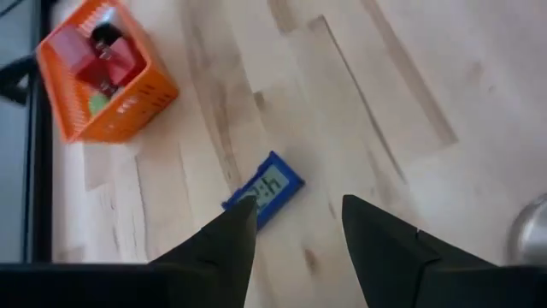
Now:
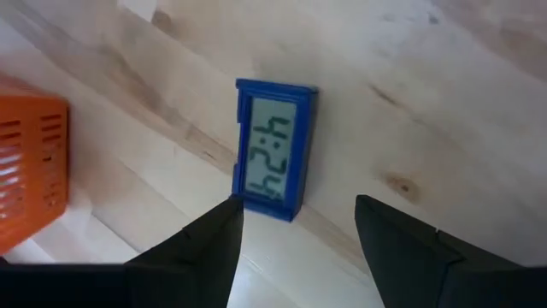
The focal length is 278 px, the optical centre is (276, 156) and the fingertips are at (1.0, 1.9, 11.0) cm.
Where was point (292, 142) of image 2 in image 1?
[274, 198]
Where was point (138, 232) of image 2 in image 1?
[152, 188]
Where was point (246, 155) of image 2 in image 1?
[248, 188]
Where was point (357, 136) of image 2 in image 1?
[307, 219]
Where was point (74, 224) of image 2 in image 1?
[118, 155]
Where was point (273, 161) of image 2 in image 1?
[259, 200]
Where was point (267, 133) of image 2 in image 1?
[266, 185]
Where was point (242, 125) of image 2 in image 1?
[257, 172]
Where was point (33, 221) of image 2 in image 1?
[106, 137]
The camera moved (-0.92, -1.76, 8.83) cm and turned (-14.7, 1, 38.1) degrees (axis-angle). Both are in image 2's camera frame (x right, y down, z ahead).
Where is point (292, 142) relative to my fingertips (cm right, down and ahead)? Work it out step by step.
Same point in image 1: (274, 198)
Lens distortion: small
Without the rotation = (274, 198) rotated by (14.7, -1, -38.1) degrees = (273, 125)
Parallax in x = 273 - 292 = -19 px
Pixels from centre = 273 - 276 = -3 px
Depth = (focal length * move right - pixels from centre * move ahead) / parallax = (278 * (-0.92) - (-3) * 8.83) / (-19) = (-255.76 - (-26.49)) / (-19) = -229.27 / (-19) = 12.1 cm
Right of the camera = (x - centre x) * depth / focal length = (292 - 276) * 12.1 / 278 = 0.7 cm
Down from the camera = (y - centre y) * depth / focal length = (142 - 156) * 12.1 / 278 = -0.6 cm
Offset = (right, down, depth) - fingertips = (0.7, -0.6, 12.1) - (1.0, 1.9, 11.0) = (-0.3, -2.5, 1.1) cm
Between the fingers? no
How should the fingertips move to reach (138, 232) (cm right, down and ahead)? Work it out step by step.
Same point in image 1: (152, 188)
Lens distortion: small
Without the rotation = (152, 188) rotated by (14.7, -1, -38.1) degrees = (173, 191)
Parallax in y = 191 - 232 = -41 px
Pixels from centre = 191 - 156 = 35 px
Depth = (focal length * move down - pixels from centre * move ahead) / parallax = (278 * (-1.76) - 35 * 8.83) / (-41) = (-489.28 - 309.05) / (-41) = -798.33 / (-41) = 19.5 cm
Right of the camera = (x - centre x) * depth / focal length = (138 - 276) * 19.5 / 278 = -9.7 cm
Down from the camera = (y - centre y) * depth / focal length = (232 - 156) * 19.5 / 278 = 5.3 cm
Offset = (right, down, depth) - fingertips = (-9.7, 5.3, 19.5) - (1.0, 1.9, 11.0) = (-10.7, 3.4, 8.5) cm
Between the fingers? no
